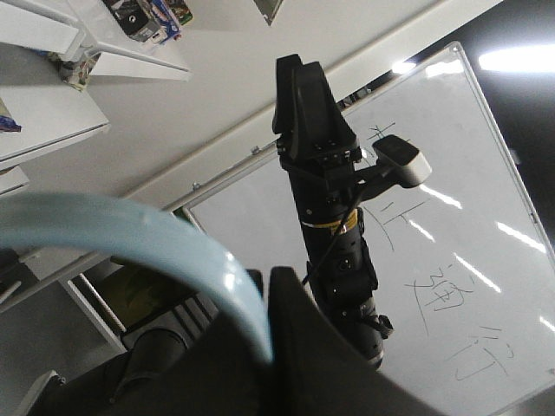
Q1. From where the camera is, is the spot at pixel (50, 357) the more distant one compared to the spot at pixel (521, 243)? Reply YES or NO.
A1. YES

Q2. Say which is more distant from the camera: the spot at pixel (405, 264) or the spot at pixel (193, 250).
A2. the spot at pixel (405, 264)

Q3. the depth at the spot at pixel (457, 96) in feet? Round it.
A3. 4 feet

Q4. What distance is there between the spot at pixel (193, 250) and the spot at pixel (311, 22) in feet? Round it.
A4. 5 feet

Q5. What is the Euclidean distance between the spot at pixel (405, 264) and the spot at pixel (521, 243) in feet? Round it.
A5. 1 foot

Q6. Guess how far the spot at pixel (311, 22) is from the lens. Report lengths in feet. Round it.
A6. 5 feet

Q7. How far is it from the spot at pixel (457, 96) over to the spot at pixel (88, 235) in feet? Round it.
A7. 4 feet

